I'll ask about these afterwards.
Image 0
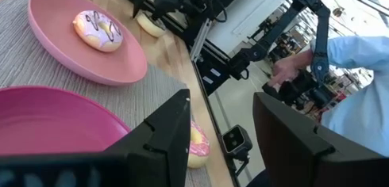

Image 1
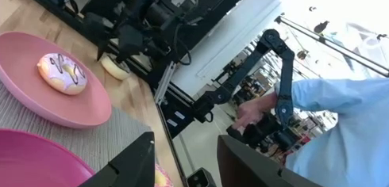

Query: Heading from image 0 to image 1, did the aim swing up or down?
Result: up
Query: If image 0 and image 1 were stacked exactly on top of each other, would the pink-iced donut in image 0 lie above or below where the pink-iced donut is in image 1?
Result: above
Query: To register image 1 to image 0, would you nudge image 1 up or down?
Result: up
